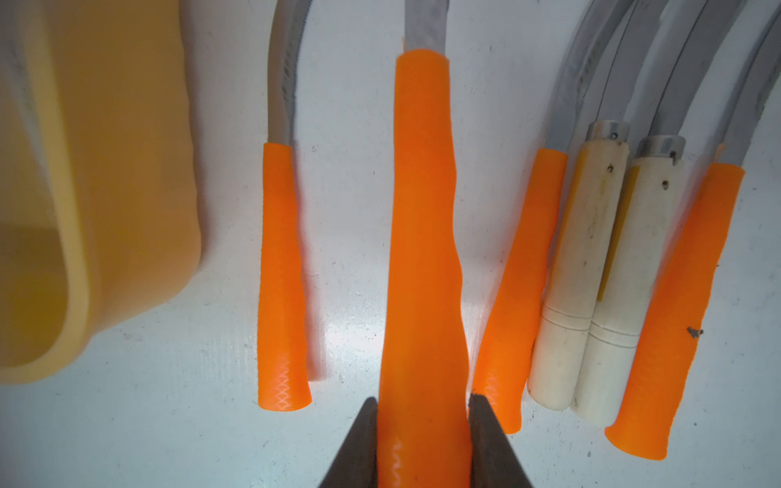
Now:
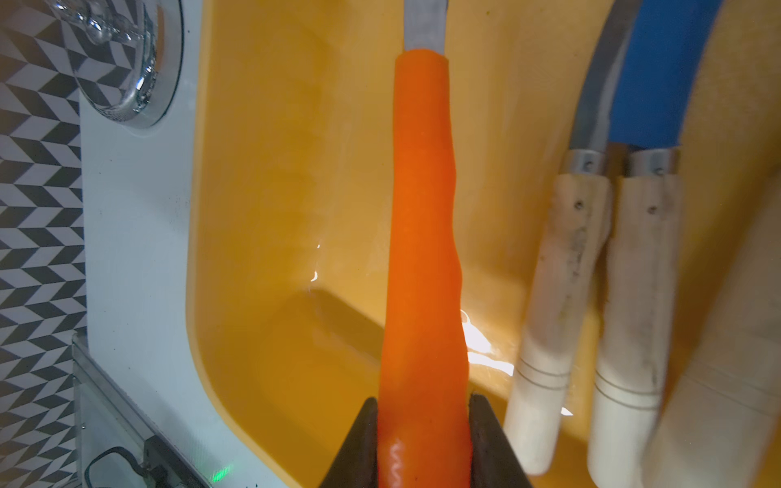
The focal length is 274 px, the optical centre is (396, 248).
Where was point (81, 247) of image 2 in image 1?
out of view
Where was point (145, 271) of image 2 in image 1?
out of view
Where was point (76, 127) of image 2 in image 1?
out of view
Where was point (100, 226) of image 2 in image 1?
out of view
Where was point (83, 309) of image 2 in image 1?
out of view
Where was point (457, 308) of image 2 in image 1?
moved
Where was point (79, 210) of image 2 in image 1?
out of view
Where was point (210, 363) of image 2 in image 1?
out of view
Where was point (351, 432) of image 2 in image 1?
on the gripper
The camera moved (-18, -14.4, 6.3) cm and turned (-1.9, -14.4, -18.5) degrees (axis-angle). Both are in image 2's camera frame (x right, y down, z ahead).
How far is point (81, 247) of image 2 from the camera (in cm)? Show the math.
In image 1: out of view, so can't triangulate
Estimated depth ≈ 34.7 cm
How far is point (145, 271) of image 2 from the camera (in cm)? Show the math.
In image 1: out of view, so can't triangulate
Estimated depth ≈ 29.0 cm
